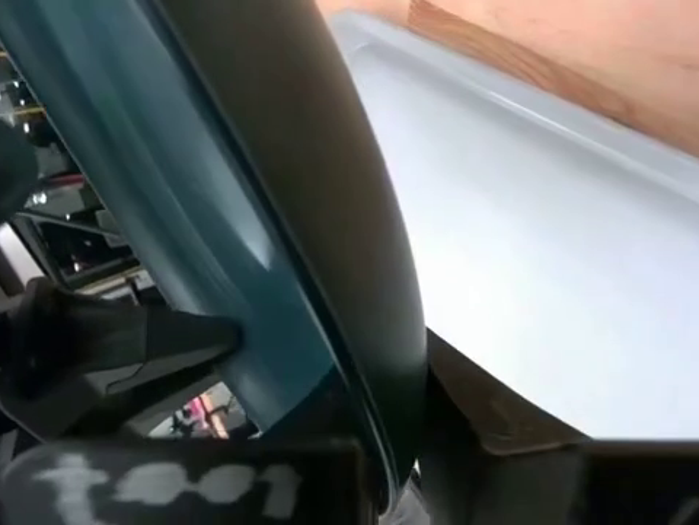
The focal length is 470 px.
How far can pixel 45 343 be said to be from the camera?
0.157 metres

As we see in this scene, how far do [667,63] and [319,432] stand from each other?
184 mm

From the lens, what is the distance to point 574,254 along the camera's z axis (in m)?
0.230

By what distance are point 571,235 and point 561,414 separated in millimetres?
117

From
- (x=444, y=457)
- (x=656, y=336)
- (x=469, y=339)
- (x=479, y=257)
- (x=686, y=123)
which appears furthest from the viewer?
(x=469, y=339)

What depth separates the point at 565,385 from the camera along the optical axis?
0.267 meters

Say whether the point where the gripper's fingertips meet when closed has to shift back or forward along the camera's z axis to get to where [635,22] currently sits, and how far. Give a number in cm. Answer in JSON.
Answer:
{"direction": "forward", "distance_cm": 6.2}

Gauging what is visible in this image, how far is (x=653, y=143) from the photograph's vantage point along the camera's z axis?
0.157 metres

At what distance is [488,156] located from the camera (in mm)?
256

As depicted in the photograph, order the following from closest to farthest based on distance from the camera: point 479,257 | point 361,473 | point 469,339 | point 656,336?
point 361,473 → point 656,336 → point 479,257 → point 469,339

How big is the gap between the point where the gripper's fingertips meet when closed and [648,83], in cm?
14.8

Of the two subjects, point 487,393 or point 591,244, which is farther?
point 591,244

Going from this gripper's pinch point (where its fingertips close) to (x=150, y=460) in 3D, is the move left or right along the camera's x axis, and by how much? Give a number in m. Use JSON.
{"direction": "left", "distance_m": 0.026}

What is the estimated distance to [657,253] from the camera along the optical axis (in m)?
0.194

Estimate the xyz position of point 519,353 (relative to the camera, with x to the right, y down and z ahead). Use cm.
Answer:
(10.6, 5.7, 29.3)

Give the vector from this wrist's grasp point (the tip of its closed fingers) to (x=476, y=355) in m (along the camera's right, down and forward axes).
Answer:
(0.079, 0.045, 0.223)

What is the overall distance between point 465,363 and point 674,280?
156 millimetres

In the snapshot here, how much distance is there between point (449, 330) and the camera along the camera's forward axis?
351 millimetres

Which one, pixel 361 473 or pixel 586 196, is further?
pixel 586 196

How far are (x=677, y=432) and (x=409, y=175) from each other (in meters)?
0.209

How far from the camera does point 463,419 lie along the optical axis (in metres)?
0.064

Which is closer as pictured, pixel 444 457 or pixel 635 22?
pixel 444 457

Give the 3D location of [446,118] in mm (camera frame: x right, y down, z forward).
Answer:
(56, -83, 274)

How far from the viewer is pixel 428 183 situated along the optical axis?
1.015 ft

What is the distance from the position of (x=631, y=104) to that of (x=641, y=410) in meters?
0.146

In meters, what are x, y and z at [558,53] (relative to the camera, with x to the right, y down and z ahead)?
(0.090, -0.090, 0.201)

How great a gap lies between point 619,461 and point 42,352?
0.172m
